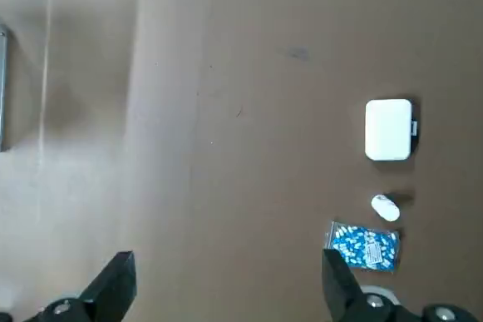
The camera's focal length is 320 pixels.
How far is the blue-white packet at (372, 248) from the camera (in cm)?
61.8
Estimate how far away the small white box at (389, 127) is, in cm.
56.1
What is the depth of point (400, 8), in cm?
56.8
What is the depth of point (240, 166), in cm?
61.6
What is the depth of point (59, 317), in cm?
9.2
